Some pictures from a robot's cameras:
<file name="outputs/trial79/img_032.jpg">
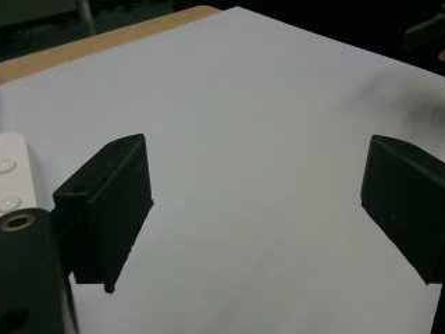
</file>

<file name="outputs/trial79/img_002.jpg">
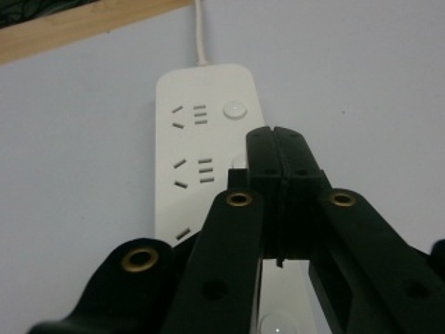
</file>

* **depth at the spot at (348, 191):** 79 millimetres.
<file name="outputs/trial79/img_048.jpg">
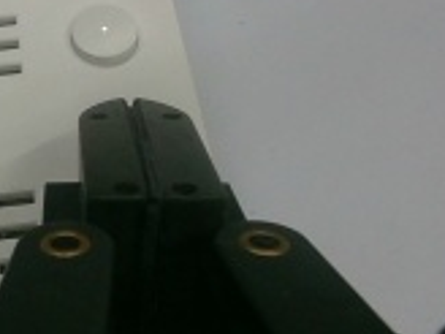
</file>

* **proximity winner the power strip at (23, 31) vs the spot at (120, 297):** The spot at (120, 297).
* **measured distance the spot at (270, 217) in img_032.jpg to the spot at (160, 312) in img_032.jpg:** 117 millimetres.
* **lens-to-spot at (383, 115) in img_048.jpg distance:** 175 millimetres.
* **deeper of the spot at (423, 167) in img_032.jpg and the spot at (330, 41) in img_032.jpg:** The spot at (330, 41) in img_032.jpg.
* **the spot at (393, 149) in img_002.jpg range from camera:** 210 millimetres.
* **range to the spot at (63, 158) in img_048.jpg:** 109 millimetres.
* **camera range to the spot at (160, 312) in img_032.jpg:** 205 millimetres.
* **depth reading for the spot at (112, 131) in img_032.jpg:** 339 millimetres.
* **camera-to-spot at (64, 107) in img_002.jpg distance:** 261 millimetres.
